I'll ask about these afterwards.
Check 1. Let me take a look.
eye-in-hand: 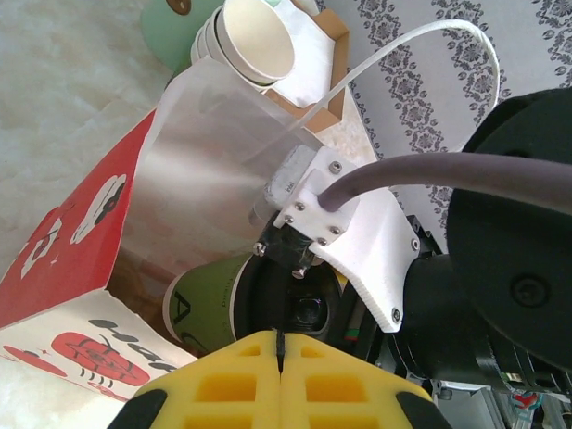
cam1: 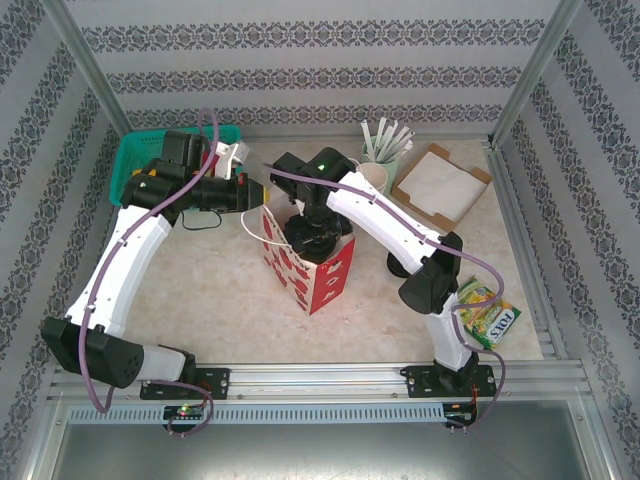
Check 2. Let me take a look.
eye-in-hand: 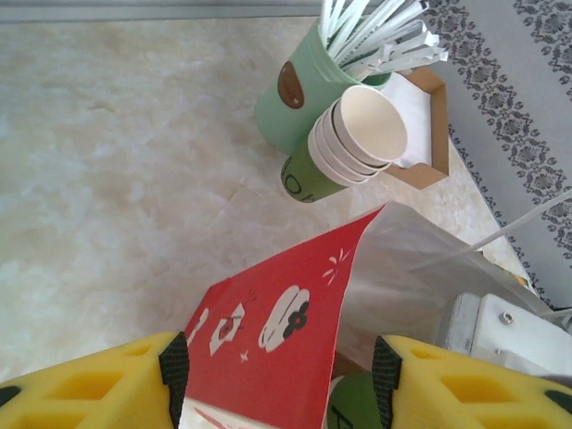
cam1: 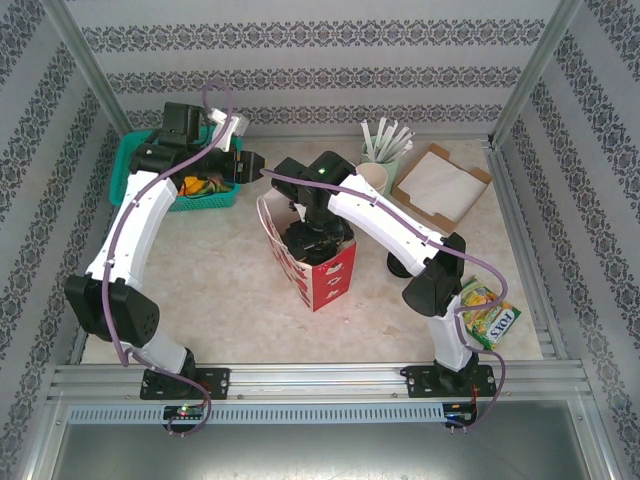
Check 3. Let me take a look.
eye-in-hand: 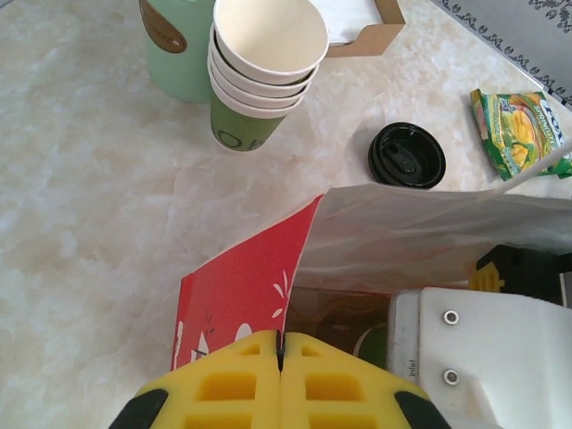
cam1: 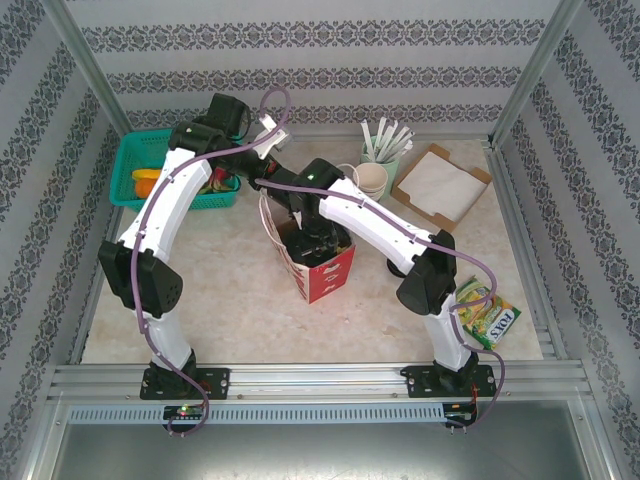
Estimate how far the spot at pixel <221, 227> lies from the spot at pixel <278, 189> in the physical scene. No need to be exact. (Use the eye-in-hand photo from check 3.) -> Just about 78mm.
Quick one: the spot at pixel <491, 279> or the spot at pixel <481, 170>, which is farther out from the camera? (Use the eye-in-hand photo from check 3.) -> Farther: the spot at pixel <481, 170>
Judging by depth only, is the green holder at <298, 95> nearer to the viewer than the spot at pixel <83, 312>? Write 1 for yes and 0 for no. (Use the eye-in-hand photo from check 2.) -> 0
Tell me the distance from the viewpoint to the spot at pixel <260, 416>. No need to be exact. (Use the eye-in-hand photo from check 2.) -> It's roughly 159mm from the lens.
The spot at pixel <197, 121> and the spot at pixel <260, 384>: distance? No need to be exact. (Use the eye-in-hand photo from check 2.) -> 355mm or so.
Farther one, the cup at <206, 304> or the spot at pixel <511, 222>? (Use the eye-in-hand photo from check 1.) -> Probably the cup at <206, 304>.
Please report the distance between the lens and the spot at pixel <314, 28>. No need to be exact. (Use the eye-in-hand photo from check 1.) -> Its depth is about 654mm.
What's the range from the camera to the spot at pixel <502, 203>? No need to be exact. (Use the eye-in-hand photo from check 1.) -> About 76mm from the camera.
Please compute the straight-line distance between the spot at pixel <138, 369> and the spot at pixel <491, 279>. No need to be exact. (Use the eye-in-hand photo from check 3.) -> ~287mm
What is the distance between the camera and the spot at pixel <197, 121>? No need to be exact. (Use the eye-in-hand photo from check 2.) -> Close to 453mm.
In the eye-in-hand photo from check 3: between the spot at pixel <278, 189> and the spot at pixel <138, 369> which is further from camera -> I'd go with the spot at pixel <278, 189>.
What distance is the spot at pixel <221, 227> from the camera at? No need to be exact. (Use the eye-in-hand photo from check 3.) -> That's 374mm.
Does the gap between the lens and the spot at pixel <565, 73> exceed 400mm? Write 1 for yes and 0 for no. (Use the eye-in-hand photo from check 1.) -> 1
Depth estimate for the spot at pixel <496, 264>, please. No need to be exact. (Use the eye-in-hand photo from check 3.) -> About 186mm.
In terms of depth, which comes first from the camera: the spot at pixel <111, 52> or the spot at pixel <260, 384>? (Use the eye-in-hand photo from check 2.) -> The spot at pixel <260, 384> is closer to the camera.
